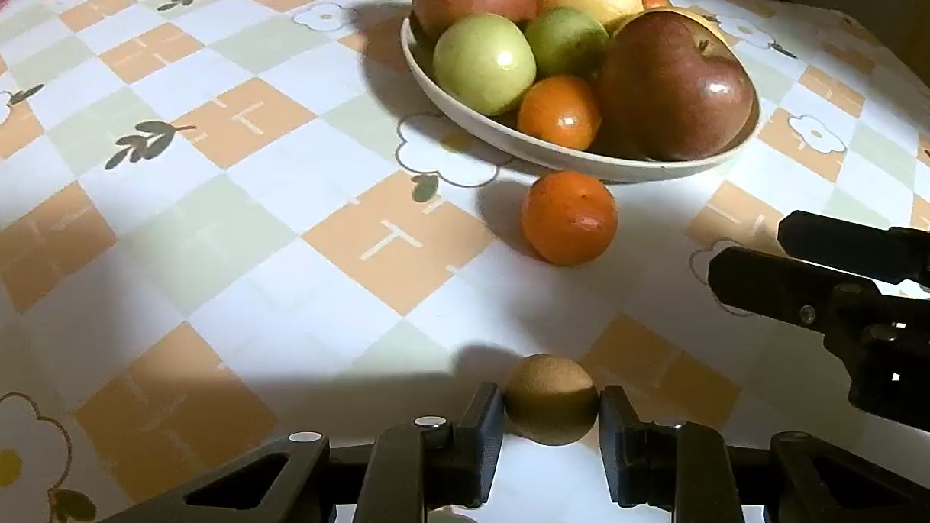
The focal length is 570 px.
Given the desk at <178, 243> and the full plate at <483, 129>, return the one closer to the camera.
desk
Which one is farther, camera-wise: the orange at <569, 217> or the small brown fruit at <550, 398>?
orange
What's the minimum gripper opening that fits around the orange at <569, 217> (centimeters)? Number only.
3.7
